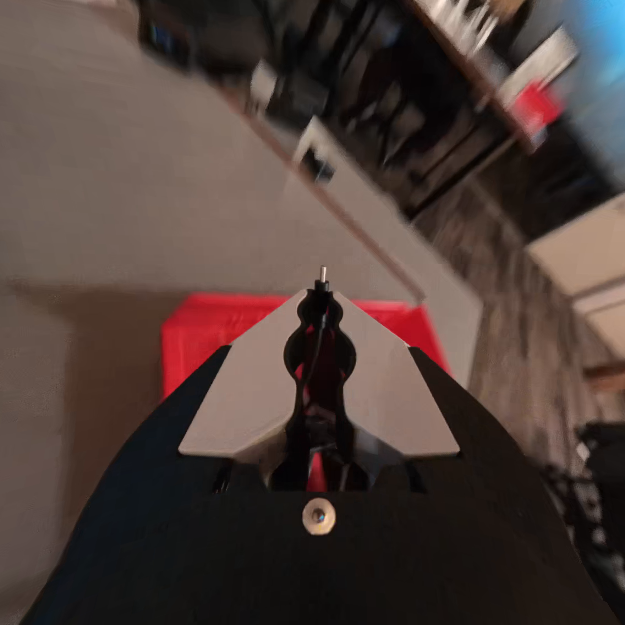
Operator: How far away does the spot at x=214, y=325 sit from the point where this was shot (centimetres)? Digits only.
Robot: 26
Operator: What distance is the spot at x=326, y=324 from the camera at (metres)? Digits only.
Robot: 0.15
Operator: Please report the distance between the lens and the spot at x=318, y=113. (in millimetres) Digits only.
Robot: 516
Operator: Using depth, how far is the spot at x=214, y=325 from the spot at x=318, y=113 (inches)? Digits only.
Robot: 18
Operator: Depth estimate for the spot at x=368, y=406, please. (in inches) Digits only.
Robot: 3
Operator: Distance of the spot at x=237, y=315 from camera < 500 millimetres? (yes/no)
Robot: yes
